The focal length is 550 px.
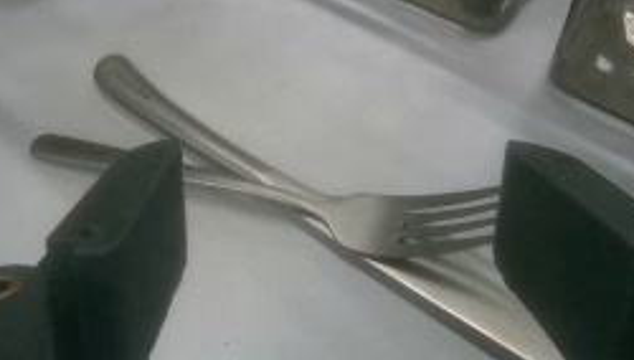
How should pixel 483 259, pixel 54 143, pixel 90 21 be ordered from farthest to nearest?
1. pixel 90 21
2. pixel 54 143
3. pixel 483 259

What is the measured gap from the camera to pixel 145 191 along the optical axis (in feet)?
0.259

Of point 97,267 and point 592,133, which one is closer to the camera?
point 97,267

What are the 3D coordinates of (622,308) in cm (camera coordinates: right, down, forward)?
(3.8, 1.6, 7.2)

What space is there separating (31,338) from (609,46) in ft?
0.618

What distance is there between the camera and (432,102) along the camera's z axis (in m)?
0.220

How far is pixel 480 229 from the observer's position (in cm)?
19.0

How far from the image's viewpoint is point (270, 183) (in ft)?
0.679

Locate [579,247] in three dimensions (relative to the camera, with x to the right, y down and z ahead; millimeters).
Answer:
(36, 9, 79)

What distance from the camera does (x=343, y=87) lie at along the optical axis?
22.8cm

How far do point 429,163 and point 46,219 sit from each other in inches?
5.80

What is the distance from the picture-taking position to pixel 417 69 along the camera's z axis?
9.03 inches

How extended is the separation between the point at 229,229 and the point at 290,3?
0.390 feet

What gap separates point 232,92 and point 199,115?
1.7 cm

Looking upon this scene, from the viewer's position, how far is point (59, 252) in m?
0.067

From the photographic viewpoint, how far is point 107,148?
222 mm

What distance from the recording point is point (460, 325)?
0.576ft

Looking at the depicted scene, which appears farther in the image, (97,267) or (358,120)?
(358,120)

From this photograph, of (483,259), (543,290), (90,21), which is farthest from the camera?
(90,21)

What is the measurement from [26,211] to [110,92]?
61 millimetres

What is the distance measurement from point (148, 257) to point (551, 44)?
0.669ft

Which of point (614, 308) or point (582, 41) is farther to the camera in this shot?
point (582, 41)

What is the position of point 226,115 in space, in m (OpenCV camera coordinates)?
(-0.038, -0.027, 0.227)
